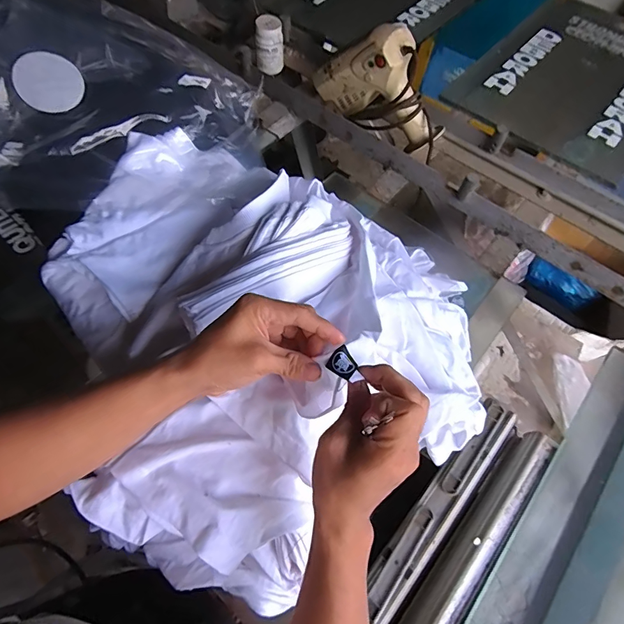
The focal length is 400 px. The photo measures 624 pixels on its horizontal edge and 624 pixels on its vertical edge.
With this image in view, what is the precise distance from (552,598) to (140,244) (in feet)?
2.204

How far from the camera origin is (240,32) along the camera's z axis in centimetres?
95.0

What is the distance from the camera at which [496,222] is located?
2.345 ft

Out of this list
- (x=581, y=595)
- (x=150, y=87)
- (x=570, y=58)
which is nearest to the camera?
(x=581, y=595)

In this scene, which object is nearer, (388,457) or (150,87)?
(388,457)

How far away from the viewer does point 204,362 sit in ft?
1.050

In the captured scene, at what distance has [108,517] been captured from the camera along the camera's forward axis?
0.383 metres

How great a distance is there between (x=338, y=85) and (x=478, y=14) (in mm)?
1463

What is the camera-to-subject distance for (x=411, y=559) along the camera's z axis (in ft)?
2.801

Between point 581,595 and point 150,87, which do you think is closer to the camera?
point 581,595

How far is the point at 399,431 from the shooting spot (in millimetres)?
283

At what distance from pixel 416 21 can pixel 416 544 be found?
4.182 feet

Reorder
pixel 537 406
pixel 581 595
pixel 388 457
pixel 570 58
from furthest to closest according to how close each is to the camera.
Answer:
1. pixel 537 406
2. pixel 570 58
3. pixel 581 595
4. pixel 388 457

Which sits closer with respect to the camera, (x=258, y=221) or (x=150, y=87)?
(x=258, y=221)

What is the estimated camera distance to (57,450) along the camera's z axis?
1.080 feet

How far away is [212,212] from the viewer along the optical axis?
0.580 meters

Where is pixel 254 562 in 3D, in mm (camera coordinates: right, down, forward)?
(-58, 255, 411)

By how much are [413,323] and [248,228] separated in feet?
0.821

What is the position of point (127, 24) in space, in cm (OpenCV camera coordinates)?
(-32.1, -50.1, 70.3)

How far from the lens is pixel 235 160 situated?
0.650m

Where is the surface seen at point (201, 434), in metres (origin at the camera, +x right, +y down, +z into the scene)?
(-0.110, 0.122, 0.401)

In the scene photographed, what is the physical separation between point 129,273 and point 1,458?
270 millimetres

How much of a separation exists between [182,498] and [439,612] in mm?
711
